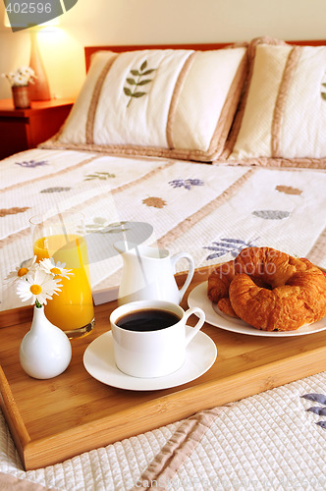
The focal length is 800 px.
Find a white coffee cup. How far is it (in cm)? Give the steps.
Location: (151, 341)
Opposite edges: (114, 354), (204, 318)
Size in pixels = sqrt((204 - 114)^2 + (354 - 318)^2) = 97 px
Physical size ≈ 11.1 cm
Distance from the camera = focal length * physical size / size in pixels = 800 * 11.1 / 97 = 91.5 cm
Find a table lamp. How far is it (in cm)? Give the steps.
Location: (34, 56)
Opposite edges: (28, 24), (43, 99)
Size in pixels = sqrt((43 - 28)^2 + (99 - 24)^2) = 76 px
Physical size ≈ 30.4 cm
Distance from the camera = focal length * physical size / size in pixels = 800 * 30.4 / 76 = 320.0 cm
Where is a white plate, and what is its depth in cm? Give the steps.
Location: (124, 381)
Opposite edges: (84, 366), (214, 360)
Size in pixels = sqrt((214 - 84)^2 + (366 - 360)^2) = 130 px
Physical size ≈ 15.3 cm
Distance from the camera = focal length * physical size / size in pixels = 800 * 15.3 / 130 = 94.2 cm
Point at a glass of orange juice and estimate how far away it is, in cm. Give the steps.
Location: (76, 259)
Opposite edges: (56, 215), (80, 337)
Size in pixels = sqrt((80 - 56)^2 + (337 - 215)^2) = 124 px
Physical size ≈ 16.1 cm
Distance from the camera = focal length * physical size / size in pixels = 800 * 16.1 / 124 = 103.9 cm
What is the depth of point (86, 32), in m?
3.062
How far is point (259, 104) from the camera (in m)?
2.153
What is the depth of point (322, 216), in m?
1.602
